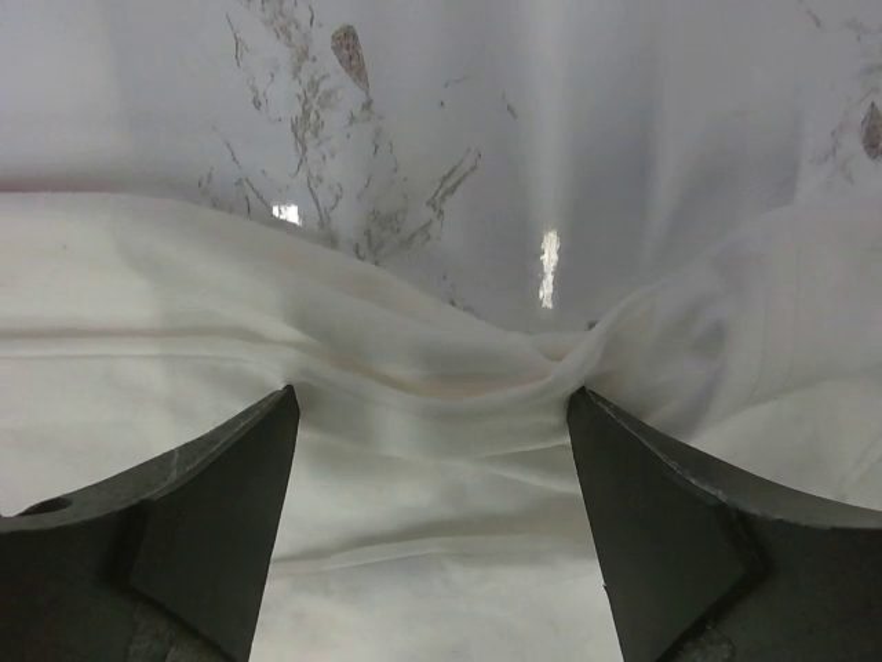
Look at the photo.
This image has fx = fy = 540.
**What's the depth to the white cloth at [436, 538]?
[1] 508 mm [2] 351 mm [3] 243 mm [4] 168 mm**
4

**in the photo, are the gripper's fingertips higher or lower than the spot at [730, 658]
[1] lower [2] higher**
2

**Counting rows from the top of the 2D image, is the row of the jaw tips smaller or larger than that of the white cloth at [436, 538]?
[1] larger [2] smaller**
2

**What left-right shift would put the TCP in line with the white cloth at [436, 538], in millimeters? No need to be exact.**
Right by 1 mm.

